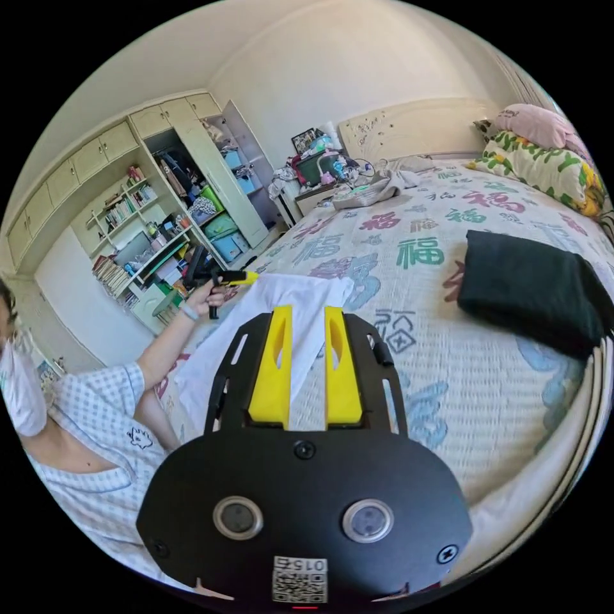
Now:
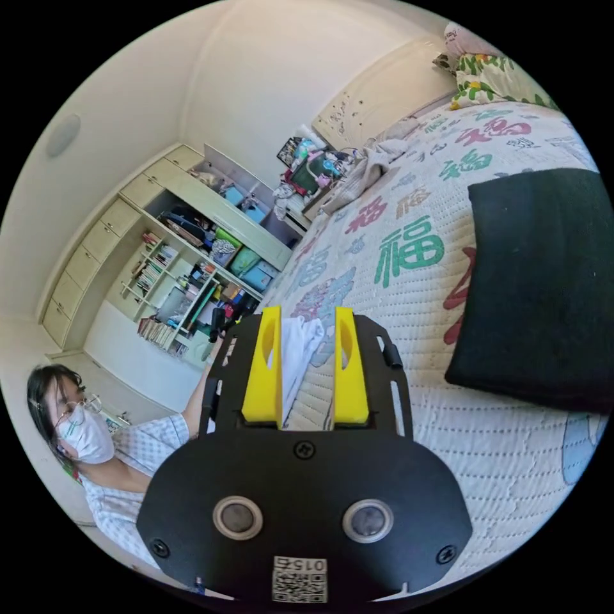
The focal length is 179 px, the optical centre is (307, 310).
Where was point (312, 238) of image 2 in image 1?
[313, 224]
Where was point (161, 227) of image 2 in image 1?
[153, 165]
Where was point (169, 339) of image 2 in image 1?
[122, 285]
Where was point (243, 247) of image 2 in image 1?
[224, 212]
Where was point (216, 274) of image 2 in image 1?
[189, 231]
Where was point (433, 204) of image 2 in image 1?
[440, 232]
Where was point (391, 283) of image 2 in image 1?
[409, 268]
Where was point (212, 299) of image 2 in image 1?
[176, 255]
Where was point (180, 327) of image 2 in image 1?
[137, 276]
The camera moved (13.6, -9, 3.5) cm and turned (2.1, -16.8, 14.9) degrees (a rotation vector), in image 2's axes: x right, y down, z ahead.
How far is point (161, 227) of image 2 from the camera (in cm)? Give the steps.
In image 1: (153, 165)
Lens distortion: too large to triangulate
Depth ~ 170.2 cm
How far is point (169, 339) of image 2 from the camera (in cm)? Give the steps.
In image 1: (122, 285)
Lens distortion: too large to triangulate
Depth ~ 170.1 cm
